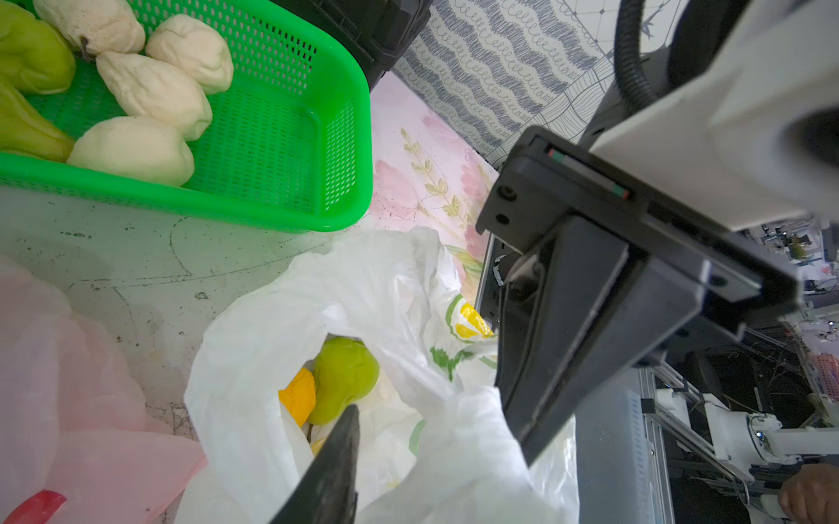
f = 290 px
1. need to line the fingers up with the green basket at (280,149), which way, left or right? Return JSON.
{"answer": "left"}
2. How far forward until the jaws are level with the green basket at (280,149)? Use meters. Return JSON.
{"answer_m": 0.354}
